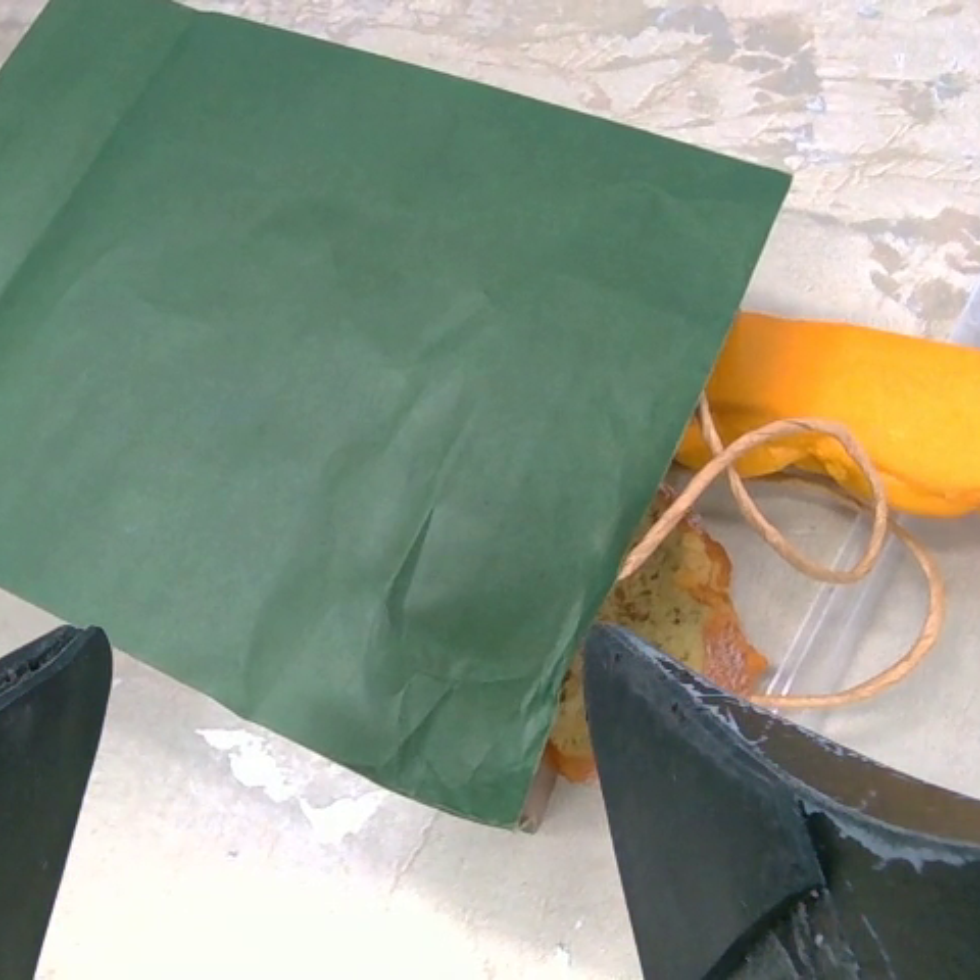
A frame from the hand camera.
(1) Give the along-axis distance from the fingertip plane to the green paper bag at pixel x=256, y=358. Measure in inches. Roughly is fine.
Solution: ~5 in
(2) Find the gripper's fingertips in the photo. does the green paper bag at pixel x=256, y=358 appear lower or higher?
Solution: higher
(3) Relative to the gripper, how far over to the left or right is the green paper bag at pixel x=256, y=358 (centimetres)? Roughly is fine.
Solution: 3 cm left
